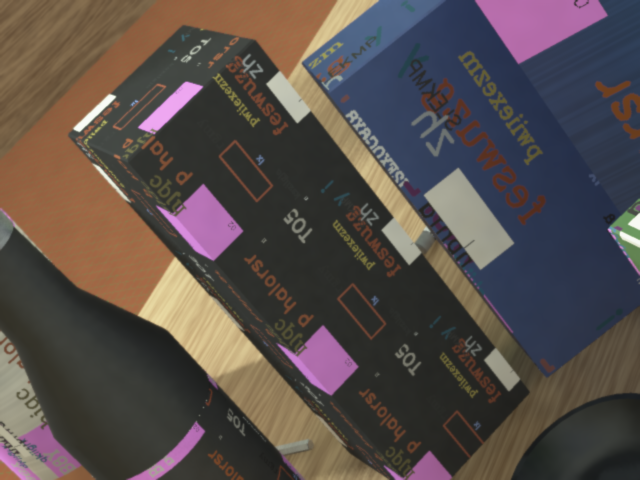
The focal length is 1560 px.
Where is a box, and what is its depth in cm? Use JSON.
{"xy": [300, 254], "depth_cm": 61.0}
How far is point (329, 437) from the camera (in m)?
0.742
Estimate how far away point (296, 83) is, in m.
1.072
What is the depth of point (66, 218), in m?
3.761
